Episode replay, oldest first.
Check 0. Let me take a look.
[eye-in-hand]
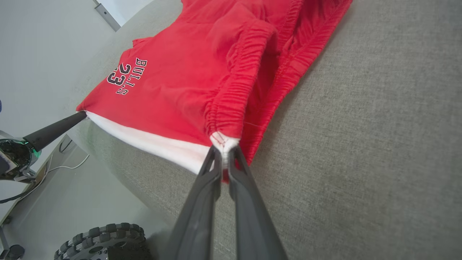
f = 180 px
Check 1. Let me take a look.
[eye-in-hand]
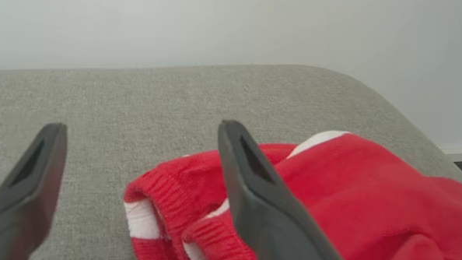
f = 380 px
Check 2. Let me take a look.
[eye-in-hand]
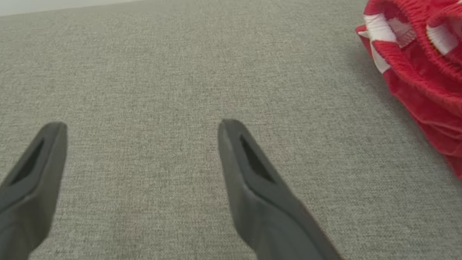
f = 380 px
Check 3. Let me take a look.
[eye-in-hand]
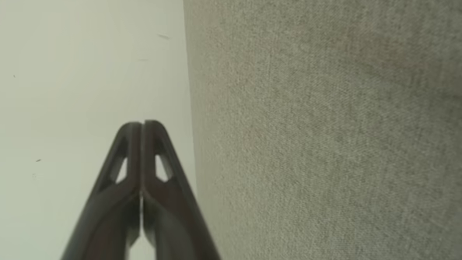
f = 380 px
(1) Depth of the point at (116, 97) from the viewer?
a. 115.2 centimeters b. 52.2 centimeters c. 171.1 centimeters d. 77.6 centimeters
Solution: b. 52.2 centimeters
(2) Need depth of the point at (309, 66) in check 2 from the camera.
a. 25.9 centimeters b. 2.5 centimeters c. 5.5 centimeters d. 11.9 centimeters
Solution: a. 25.9 centimeters
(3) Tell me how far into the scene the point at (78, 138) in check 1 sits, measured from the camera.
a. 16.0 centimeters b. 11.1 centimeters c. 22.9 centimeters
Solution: c. 22.9 centimeters
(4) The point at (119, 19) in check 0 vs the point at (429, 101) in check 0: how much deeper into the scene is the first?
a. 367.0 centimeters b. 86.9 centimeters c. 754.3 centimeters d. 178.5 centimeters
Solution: b. 86.9 centimeters
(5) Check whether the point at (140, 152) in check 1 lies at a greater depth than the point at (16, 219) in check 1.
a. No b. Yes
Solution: b. Yes
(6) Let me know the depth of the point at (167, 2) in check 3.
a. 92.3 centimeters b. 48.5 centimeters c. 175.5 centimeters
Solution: b. 48.5 centimeters
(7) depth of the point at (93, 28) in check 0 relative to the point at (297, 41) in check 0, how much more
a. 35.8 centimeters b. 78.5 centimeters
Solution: b. 78.5 centimeters
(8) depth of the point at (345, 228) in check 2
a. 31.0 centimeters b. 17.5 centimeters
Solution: b. 17.5 centimeters
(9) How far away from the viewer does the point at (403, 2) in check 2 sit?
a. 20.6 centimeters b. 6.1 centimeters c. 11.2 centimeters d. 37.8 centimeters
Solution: a. 20.6 centimeters
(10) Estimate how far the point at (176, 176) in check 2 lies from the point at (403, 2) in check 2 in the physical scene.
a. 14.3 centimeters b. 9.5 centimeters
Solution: a. 14.3 centimeters
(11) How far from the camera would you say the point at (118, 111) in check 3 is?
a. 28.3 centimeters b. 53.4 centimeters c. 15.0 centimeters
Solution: b. 53.4 centimeters
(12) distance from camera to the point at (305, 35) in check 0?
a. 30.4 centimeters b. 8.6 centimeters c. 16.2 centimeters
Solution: c. 16.2 centimeters
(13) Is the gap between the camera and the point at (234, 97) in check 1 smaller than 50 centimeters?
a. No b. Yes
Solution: b. Yes
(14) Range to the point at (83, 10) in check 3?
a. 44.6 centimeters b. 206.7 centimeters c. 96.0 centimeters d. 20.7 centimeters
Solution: a. 44.6 centimeters
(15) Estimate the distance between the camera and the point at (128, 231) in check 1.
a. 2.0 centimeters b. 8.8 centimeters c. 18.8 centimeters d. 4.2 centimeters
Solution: c. 18.8 centimeters
